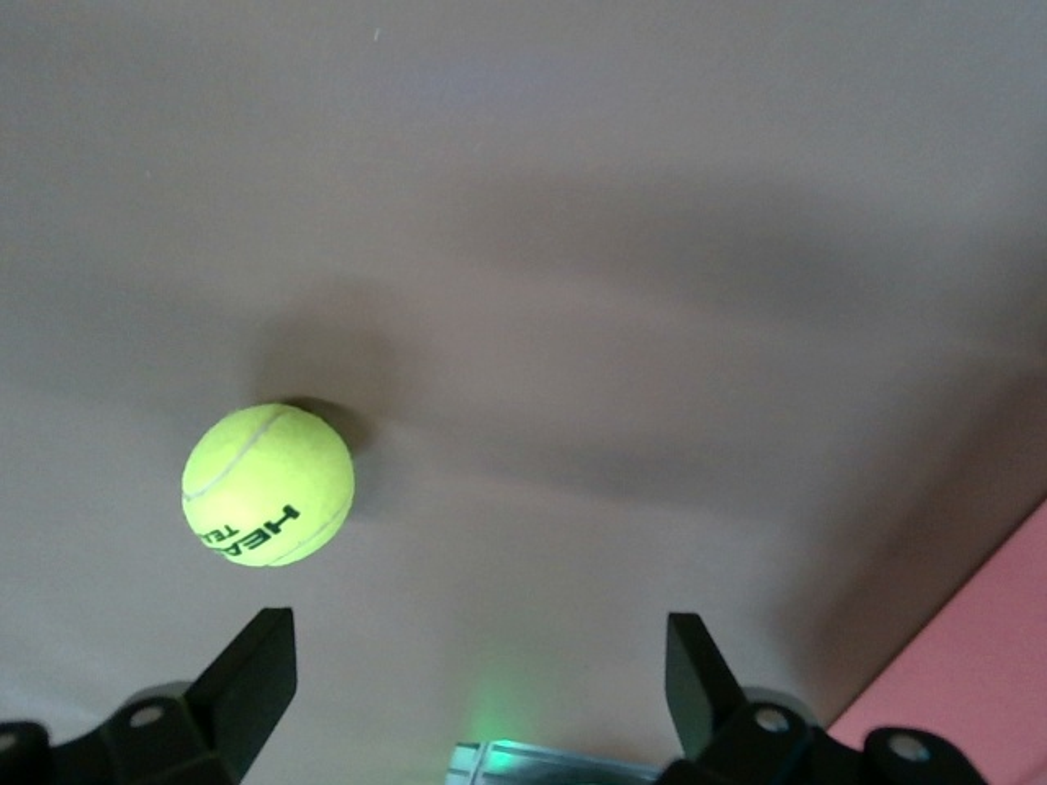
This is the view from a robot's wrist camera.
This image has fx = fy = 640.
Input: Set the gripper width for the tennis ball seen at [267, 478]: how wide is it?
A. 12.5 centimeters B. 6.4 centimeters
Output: B.
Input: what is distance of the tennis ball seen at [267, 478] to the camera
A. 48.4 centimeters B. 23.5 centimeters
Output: B.
